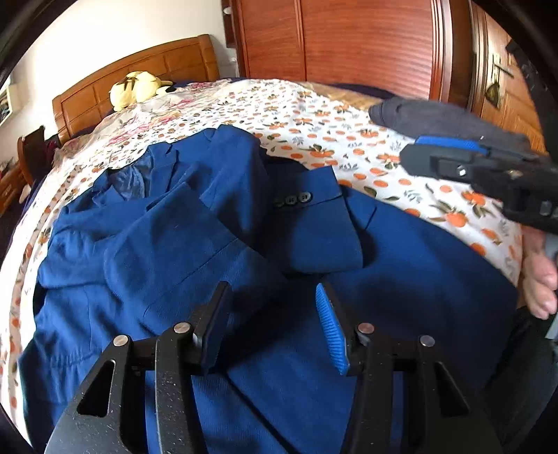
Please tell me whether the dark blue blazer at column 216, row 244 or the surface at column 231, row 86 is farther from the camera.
surface at column 231, row 86
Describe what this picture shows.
A dark blue garment lies on a bed with a spotted floral cover, with black and blue gripper fingers in front and a person's hand at the right holding another gripper.
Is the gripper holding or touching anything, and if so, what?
The gripper's fingers are open over the garment and don't appear to be holding anything, though I can't tell if they are touching it.
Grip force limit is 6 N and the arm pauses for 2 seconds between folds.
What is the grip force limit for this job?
6 N
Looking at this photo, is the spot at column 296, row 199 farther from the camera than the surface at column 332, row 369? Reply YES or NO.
YES
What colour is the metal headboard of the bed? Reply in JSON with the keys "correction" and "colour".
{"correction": "The headboard looks wooden, not metal.", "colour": "brown"}
